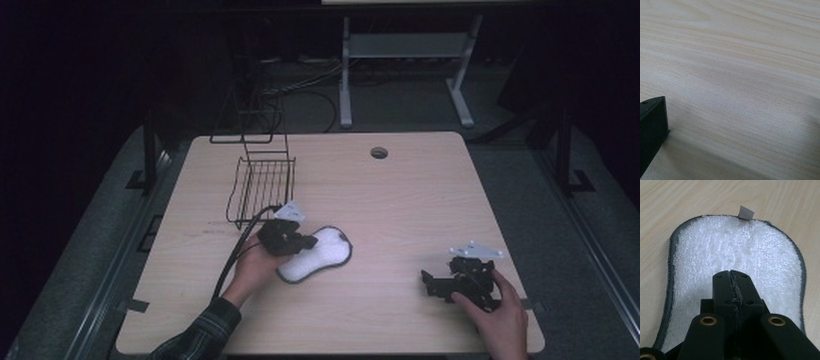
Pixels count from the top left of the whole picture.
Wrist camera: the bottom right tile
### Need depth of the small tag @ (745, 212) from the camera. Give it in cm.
17.0 centimeters

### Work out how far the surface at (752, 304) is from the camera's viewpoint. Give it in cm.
7.9 centimeters

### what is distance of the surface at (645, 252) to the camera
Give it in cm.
14.5 centimeters

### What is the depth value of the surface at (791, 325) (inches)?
2.8 inches

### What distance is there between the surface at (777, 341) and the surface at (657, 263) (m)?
0.108 meters

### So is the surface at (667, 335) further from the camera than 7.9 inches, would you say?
nope

